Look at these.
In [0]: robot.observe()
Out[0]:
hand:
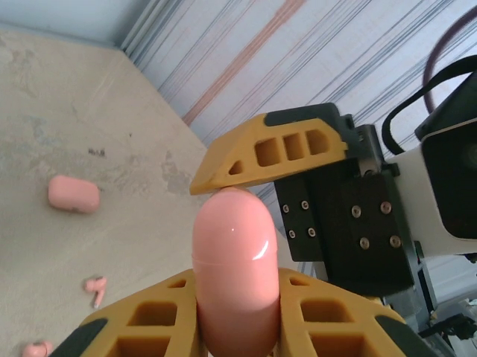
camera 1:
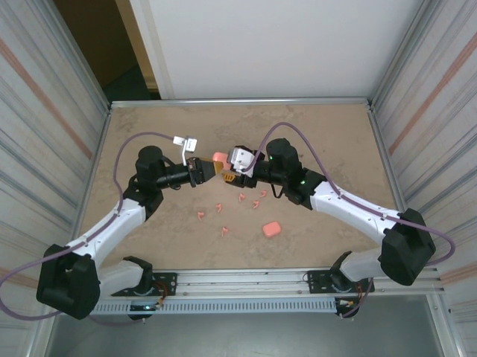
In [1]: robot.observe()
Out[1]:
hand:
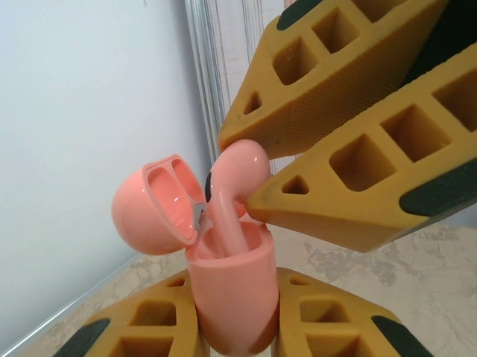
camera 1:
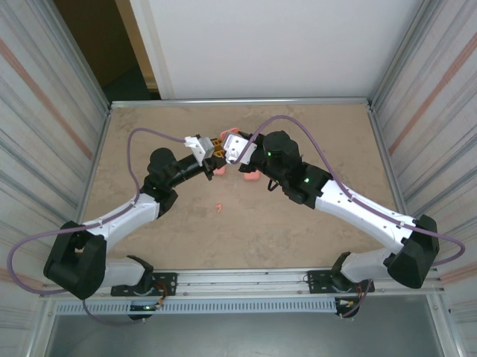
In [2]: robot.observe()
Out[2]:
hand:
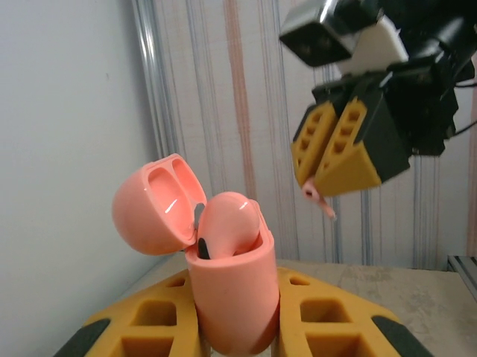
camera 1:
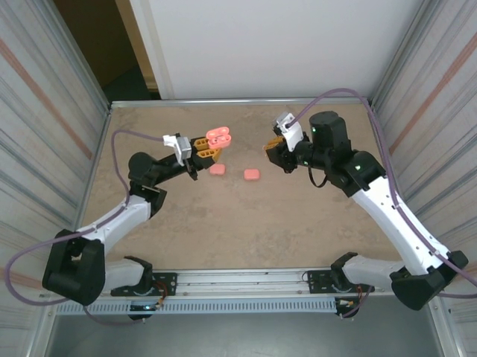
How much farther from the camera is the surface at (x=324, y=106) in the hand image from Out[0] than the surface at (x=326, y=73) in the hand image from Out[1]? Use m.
0.057
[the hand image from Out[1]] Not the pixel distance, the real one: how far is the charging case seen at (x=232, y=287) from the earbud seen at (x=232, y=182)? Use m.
0.024
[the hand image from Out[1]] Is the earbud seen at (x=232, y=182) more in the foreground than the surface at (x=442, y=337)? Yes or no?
Yes.
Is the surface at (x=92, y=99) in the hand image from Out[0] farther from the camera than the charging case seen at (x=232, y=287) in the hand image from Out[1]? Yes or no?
Yes.
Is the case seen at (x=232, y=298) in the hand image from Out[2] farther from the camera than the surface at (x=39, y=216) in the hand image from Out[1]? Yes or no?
No.
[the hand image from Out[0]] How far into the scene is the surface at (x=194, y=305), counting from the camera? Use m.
0.068
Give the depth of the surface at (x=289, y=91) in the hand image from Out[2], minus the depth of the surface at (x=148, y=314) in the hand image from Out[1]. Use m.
0.655
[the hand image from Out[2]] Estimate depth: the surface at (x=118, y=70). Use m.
0.790
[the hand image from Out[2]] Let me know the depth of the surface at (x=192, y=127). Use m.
0.846
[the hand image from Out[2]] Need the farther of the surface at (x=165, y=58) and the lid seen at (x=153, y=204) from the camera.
surface at (x=165, y=58)
